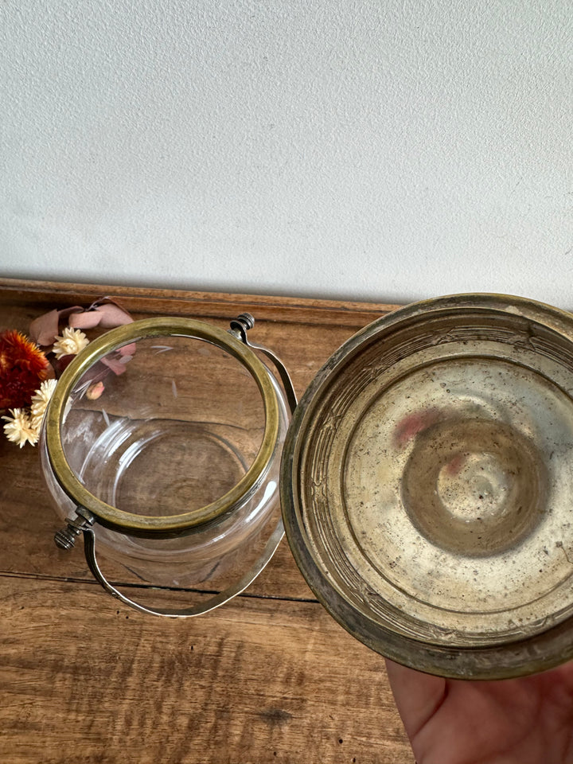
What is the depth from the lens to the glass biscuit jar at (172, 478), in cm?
43.6
